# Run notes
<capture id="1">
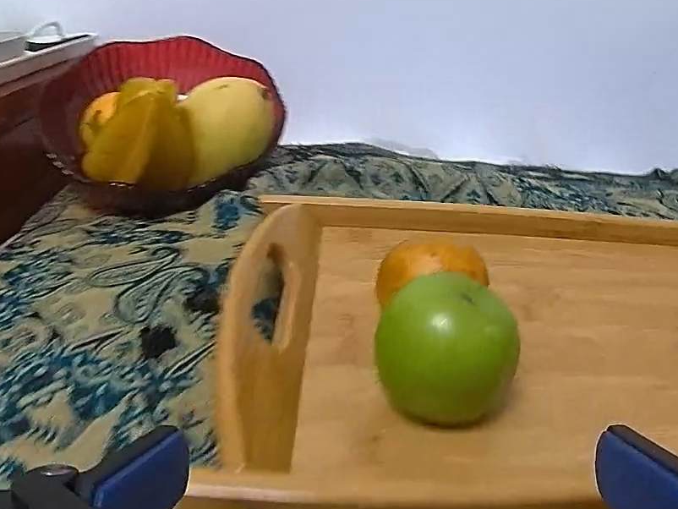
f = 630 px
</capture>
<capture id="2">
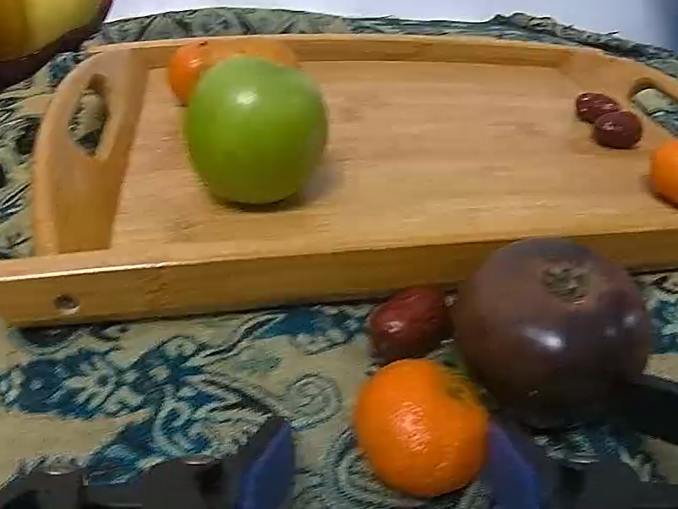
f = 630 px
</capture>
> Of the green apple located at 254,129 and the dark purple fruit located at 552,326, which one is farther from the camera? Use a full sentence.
Measured from the camera, the farther of the dark purple fruit located at 552,326 and the green apple located at 254,129 is the green apple.
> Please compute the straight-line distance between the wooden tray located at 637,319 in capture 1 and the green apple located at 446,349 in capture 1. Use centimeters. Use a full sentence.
Measured point to point, the wooden tray located at 637,319 in capture 1 and the green apple located at 446,349 in capture 1 are 16.5 cm apart.
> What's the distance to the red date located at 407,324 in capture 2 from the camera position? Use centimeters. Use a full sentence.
The red date located at 407,324 in capture 2 lies at roughly 20.7 cm from the camera.
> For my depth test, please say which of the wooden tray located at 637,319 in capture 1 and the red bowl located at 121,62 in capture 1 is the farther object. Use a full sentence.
Comparing the wooden tray located at 637,319 in capture 1 with the red bowl located at 121,62 in capture 1, the object at greater depth is the red bowl.
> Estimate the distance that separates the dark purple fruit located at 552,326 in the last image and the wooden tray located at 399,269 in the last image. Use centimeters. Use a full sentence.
The 3D distance between the dark purple fruit located at 552,326 in the last image and the wooden tray located at 399,269 in the last image comes to 6.3 cm.
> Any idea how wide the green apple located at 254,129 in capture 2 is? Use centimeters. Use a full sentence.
The green apple located at 254,129 in capture 2 is approximately 5.8 cm in width.
